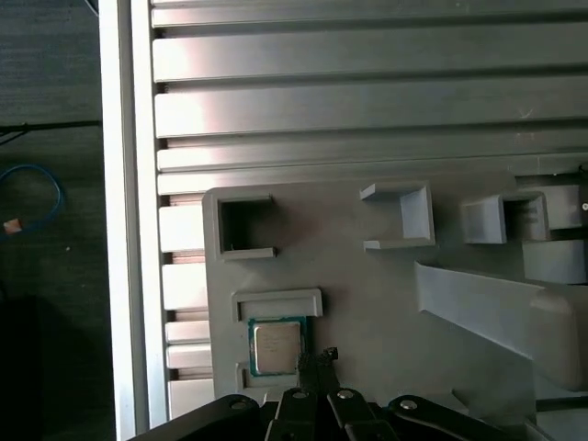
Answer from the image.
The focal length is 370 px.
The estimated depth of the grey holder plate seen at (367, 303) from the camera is 24.7 cm.
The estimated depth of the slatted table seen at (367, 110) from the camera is 25.8 cm.
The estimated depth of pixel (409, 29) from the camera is 26.2 cm.
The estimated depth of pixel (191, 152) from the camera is 25.6 cm.
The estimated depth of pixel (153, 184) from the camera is 25.4 cm.
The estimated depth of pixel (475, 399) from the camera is 24.7 cm.
